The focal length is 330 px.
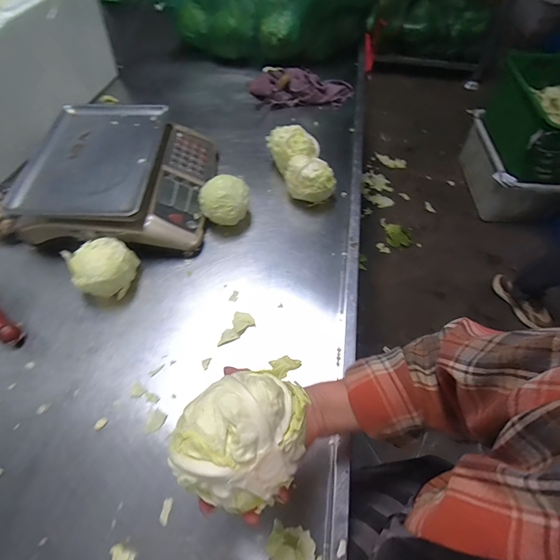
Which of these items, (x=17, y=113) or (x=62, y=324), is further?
(x=17, y=113)

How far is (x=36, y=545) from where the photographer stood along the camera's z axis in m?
0.432

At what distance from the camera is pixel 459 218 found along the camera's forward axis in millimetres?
1691

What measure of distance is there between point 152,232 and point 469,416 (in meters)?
0.572

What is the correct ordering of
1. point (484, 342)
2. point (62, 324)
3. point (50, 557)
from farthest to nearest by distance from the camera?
1. point (62, 324)
2. point (50, 557)
3. point (484, 342)

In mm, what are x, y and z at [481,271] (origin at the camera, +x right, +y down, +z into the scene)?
(935, -39, 1536)

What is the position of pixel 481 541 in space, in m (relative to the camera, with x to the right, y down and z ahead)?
(0.121, 0.157, 0.196)

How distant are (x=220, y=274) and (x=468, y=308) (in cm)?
128.9

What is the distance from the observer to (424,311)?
1.503 m

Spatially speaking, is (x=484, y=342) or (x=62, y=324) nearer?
(x=484, y=342)

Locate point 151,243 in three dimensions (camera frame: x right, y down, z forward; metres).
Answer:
(-0.246, -0.069, 0.637)

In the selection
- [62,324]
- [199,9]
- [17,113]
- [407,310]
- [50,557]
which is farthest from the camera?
[407,310]

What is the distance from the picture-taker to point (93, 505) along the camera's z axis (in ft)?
1.489

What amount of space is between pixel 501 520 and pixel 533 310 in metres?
1.564

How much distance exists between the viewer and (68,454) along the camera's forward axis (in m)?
0.487

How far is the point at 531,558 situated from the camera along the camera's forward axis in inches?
6.77

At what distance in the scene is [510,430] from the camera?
0.730 ft

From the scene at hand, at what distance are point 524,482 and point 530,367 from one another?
0.310 feet

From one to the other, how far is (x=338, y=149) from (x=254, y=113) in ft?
0.858

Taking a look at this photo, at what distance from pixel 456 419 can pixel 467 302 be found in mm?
1353

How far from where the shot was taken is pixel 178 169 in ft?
2.360

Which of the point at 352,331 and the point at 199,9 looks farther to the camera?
the point at 199,9

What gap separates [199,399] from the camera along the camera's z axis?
10.13 inches
